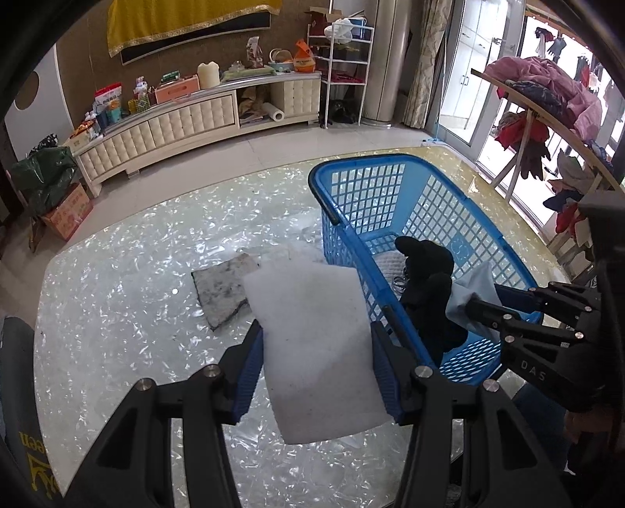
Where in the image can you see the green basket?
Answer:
green basket not visible
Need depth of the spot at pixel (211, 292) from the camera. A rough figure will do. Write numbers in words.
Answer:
two hundred eighty-three millimetres
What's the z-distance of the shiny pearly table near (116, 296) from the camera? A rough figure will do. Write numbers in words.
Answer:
two hundred seventy-four millimetres
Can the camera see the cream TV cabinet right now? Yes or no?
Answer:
yes
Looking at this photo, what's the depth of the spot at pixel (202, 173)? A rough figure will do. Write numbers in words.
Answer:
one thousand one hundred forty-seven millimetres
